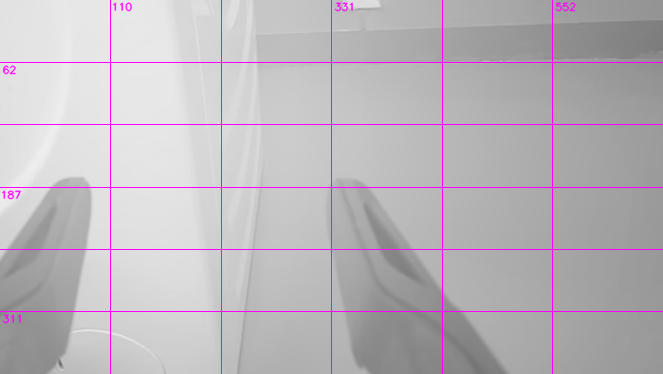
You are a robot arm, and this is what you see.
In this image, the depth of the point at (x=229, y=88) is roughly 21.0 inches.
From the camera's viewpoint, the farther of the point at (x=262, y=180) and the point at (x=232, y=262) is the point at (x=262, y=180).
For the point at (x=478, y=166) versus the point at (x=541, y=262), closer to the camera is the point at (x=541, y=262).
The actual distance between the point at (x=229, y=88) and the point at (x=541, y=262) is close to 16.8 inches.
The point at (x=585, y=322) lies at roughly 27.5 inches from the camera.
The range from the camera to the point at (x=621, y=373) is 25.7 inches.
